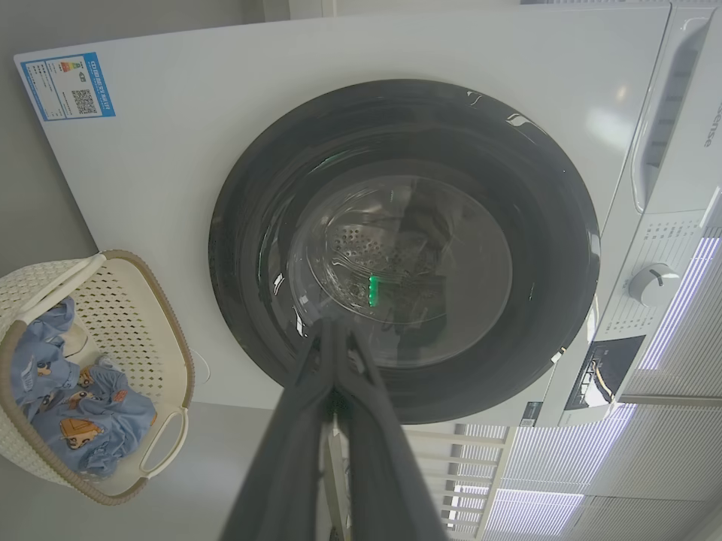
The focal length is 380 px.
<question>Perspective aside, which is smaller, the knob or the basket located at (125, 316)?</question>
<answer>The knob</answer>
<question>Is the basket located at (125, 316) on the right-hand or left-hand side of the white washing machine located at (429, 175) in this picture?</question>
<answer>Left</answer>
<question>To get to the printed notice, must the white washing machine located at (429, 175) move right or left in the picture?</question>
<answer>Left</answer>
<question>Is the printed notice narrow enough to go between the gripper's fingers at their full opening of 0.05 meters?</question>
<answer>No</answer>
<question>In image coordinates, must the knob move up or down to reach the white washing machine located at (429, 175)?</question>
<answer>Up</answer>
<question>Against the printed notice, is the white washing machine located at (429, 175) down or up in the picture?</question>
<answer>Down</answer>
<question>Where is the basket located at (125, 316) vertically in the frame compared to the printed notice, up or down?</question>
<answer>Down</answer>
